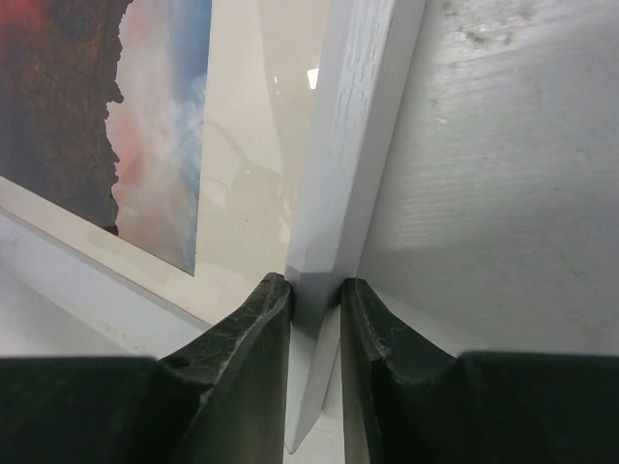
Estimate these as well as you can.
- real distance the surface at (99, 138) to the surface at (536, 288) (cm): 19.4
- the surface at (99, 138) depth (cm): 19.9
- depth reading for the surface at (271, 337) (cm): 8.7
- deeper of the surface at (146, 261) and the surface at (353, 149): surface at (146, 261)
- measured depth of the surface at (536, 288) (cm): 12.7
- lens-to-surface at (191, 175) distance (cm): 17.8
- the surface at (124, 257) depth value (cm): 22.1
